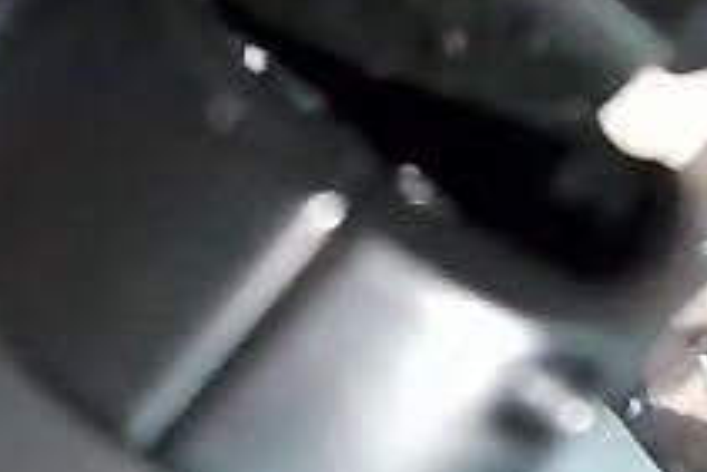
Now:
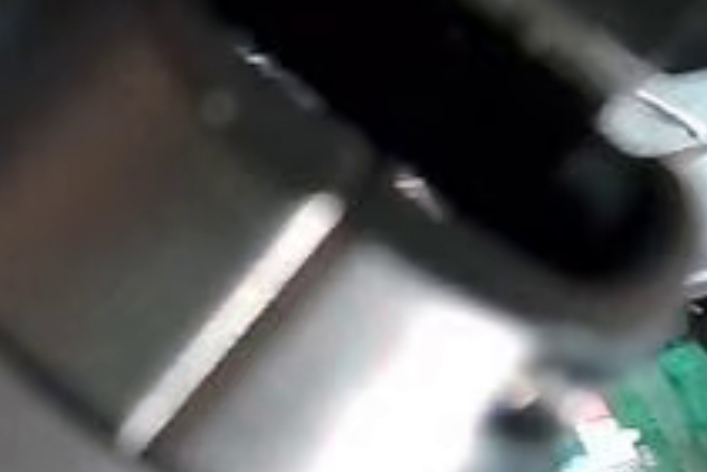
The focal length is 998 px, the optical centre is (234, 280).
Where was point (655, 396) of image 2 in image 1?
out of view
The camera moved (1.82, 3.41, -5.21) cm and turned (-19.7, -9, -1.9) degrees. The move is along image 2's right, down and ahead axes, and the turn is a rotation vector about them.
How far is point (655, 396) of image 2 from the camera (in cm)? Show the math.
Match in image 1: out of view, so can't triangulate
Depth ~ 102.2 cm
